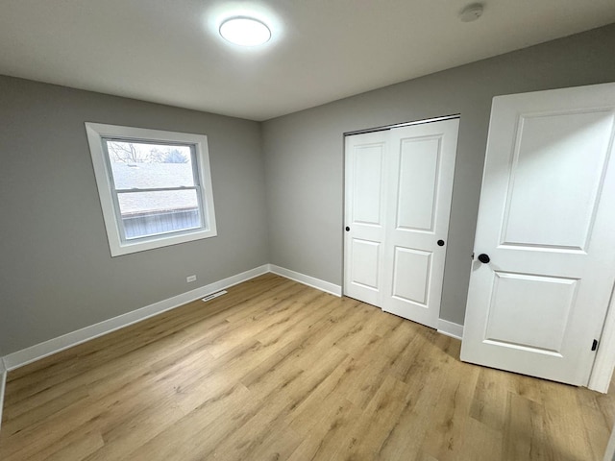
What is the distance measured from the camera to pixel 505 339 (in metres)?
1.87

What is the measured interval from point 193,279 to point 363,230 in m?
2.32

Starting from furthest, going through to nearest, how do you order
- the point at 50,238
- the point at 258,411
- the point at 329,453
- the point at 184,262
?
1. the point at 184,262
2. the point at 50,238
3. the point at 258,411
4. the point at 329,453

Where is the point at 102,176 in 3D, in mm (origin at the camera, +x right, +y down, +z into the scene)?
(-2033, -538, 2354)

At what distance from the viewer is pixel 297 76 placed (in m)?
2.05

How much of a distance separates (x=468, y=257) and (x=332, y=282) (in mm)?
1649

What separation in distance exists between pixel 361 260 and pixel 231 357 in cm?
177

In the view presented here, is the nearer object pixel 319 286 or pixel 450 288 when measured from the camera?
pixel 450 288

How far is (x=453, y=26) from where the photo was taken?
142 centimetres

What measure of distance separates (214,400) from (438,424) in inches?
59.3

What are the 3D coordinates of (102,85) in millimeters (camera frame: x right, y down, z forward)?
(-1831, -1291, 2119)

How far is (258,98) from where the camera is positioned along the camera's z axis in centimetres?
258

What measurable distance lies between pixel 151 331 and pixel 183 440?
1.44 m

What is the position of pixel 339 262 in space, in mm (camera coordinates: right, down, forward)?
(427, 427, 3146)

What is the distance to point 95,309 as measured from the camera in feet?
8.02

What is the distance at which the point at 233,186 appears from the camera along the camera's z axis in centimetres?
345

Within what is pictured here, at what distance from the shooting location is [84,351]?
2266 mm

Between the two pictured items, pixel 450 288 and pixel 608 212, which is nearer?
pixel 608 212

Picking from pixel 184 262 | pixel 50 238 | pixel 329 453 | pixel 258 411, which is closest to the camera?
pixel 329 453

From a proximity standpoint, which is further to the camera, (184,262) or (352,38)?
(184,262)

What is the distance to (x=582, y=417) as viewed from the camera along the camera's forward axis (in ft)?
4.96

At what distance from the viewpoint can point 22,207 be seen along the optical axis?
78.8 inches

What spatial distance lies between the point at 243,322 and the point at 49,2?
8.75 feet
